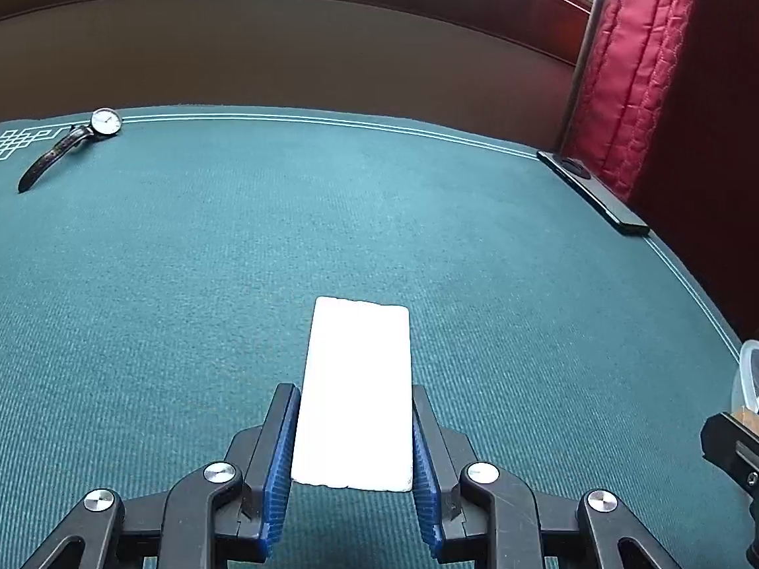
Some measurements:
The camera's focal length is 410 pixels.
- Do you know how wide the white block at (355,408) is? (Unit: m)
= 0.029
